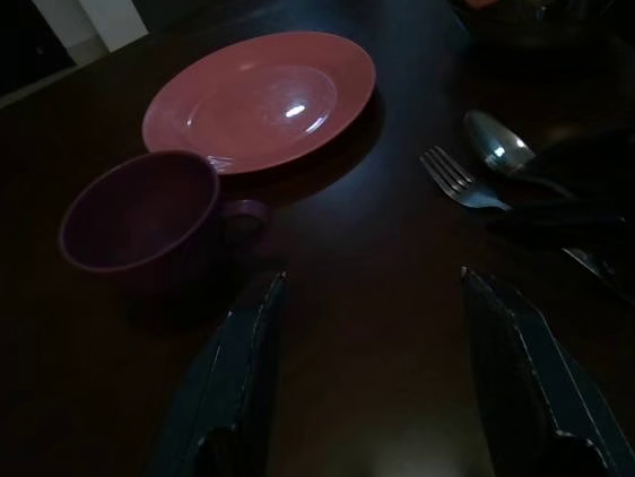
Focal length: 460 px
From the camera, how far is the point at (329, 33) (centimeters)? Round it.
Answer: About 51 cm.
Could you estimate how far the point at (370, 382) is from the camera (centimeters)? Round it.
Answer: About 24 cm.
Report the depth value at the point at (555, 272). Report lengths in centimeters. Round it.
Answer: About 26 cm.
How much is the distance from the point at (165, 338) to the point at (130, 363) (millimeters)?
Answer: About 24 mm.
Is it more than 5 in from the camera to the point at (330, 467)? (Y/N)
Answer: Y.
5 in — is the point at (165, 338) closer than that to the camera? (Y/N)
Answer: N.
